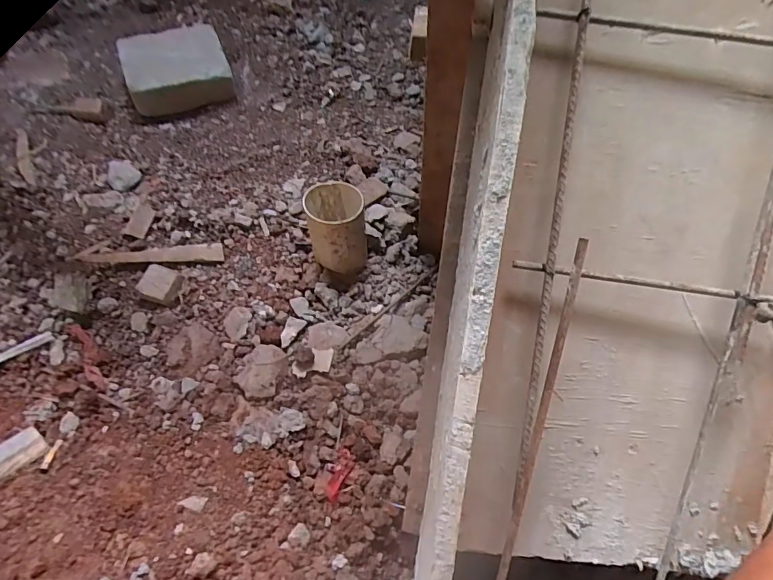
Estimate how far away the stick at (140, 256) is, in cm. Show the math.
Opposite edges: (76, 255), (223, 253)
Physical span ≈ 24.2 cm
Span in pixels = √((223 − 76)² + (255 − 253)²) = 147 px
Focal length ≈ 460 px
Depth = focal length × physical span ÷ span in pixels = 460 × 24.2 ÷ 147 = 75.7 cm
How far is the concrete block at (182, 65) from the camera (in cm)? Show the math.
Opposite edges: (125, 83), (228, 61)
Physical span ≈ 21.6 cm
Span in pixels = √((228 − 125)² + (83 − 61)²) = 105 px
Depth = focal length × physical span ÷ span in pixels = 460 × 21.6 ÷ 105 = 94.6 cm
